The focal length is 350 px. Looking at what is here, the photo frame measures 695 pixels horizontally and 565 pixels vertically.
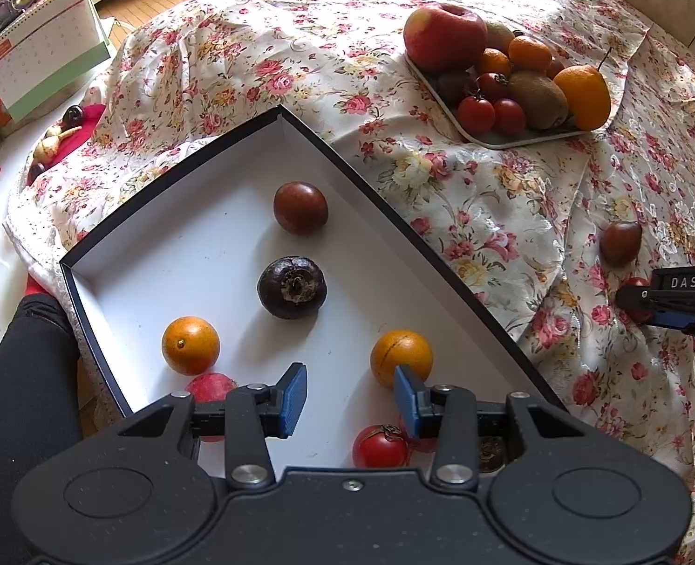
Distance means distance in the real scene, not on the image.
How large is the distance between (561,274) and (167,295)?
0.916 feet

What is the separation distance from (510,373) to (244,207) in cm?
22.5

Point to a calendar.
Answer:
[43, 47]

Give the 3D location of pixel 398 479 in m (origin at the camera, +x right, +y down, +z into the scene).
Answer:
(0.010, 0.038, 0.059)

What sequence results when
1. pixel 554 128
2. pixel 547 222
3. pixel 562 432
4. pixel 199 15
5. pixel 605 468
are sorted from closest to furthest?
pixel 605 468 < pixel 562 432 < pixel 547 222 < pixel 554 128 < pixel 199 15

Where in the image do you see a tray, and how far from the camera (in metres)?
(503, 142), 0.255 metres

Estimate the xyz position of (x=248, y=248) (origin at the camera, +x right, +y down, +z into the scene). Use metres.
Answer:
(-0.071, -0.025, 0.244)

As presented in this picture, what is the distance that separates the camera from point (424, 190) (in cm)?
23.0

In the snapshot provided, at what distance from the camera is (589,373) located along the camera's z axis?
0.19 m

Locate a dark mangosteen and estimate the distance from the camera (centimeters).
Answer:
(292,287), 20.9 centimeters

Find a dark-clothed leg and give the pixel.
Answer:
(24,383)

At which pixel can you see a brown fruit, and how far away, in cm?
(300,207), 22.8 cm

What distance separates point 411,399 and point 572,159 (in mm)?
291

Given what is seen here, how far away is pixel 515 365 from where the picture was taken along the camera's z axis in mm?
201

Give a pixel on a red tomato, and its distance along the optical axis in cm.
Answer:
[379,447], 17.7 cm

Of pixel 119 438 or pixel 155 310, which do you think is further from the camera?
pixel 155 310

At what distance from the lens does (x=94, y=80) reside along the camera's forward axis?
408 millimetres

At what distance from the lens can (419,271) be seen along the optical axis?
0.23 metres

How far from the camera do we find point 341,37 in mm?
296

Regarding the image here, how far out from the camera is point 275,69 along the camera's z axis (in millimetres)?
285

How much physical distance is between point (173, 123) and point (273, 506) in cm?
41.7

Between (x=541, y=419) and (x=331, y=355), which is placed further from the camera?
(x=331, y=355)

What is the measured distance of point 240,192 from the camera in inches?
10.20
